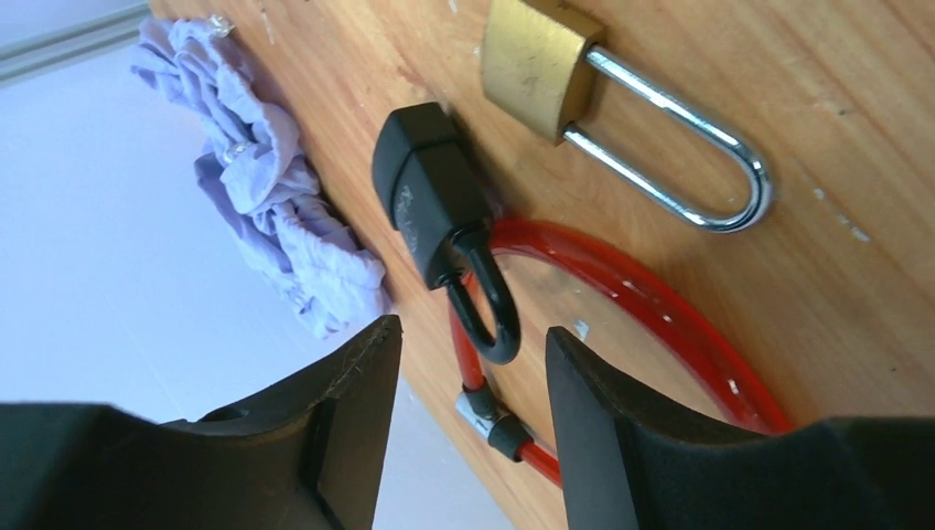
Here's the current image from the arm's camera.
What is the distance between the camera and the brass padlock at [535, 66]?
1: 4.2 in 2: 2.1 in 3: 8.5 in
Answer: 1
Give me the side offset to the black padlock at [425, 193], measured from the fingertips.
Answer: left: 0.7 in
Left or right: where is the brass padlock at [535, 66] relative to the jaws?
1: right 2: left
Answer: 1
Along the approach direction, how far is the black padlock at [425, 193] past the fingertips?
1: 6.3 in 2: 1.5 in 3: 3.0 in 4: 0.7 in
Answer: 2
